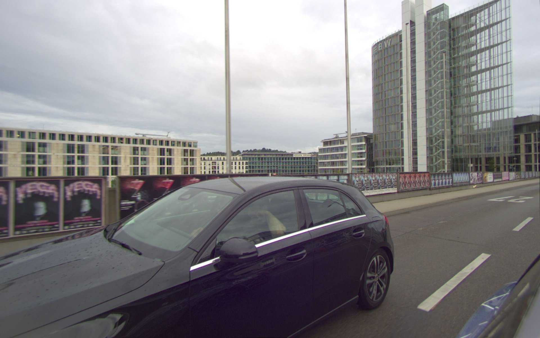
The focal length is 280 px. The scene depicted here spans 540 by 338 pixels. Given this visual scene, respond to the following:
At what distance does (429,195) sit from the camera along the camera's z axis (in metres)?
14.0

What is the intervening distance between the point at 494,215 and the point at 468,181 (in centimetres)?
1310

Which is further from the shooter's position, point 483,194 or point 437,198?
point 483,194

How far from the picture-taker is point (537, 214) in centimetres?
916

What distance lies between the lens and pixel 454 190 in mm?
17565

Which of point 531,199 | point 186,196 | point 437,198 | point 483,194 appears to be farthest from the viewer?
point 483,194

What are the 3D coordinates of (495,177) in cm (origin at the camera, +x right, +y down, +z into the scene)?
(2092, 106, 2549)

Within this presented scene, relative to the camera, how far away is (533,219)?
816 cm

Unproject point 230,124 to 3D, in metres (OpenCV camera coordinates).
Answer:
(-0.96, -1.05, 7.44)

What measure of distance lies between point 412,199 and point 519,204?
436 centimetres

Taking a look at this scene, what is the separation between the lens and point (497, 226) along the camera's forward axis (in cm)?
731

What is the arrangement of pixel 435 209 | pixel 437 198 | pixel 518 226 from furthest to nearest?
pixel 437 198
pixel 435 209
pixel 518 226

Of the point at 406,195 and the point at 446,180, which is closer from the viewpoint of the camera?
the point at 406,195

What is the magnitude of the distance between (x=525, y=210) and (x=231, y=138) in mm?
10887

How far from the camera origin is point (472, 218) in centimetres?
840

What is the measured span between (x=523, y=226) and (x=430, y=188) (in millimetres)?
8657

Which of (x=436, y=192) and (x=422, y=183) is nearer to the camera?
(x=422, y=183)

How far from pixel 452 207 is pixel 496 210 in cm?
133

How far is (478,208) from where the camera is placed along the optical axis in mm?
10619

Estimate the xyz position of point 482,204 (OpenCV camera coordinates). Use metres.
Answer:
(9.16, 1.57, 11.83)

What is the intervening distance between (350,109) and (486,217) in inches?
225

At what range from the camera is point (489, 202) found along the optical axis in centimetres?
1264

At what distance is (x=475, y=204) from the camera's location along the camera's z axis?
11993 millimetres
